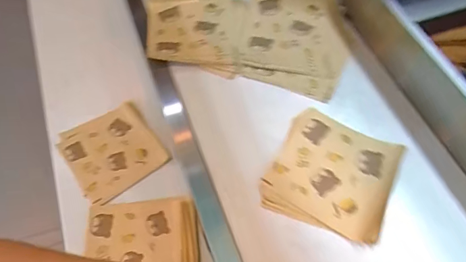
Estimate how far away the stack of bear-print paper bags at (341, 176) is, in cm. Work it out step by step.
Edges: (260, 177), (381, 223)
True span ≈ 16.4 cm
Span in the image = √((381 − 260)² + (223 − 177)²) = 129 px
Focal length ≈ 410 px
Distance = focal length × true span / span in the image = 410 × 16.4 / 129 = 52.1 cm
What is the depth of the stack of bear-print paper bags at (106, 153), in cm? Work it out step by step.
Edges: (74, 176), (151, 129)
True span ≈ 15.0 cm
Span in the image = √((151 − 74)² + (176 − 129)²) = 90 px
Distance = focal length × true span / span in the image = 410 × 15.0 / 90 = 68.3 cm
